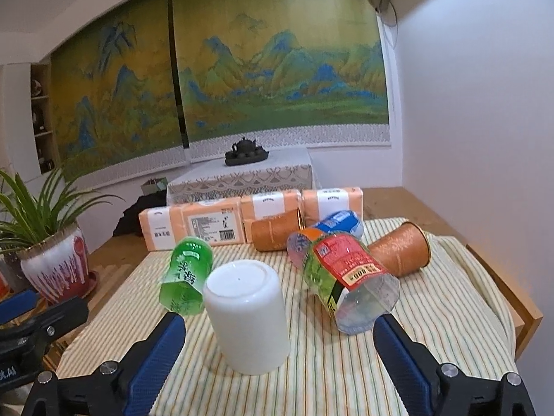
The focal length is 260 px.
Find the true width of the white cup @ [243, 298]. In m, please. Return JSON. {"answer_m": 0.066}
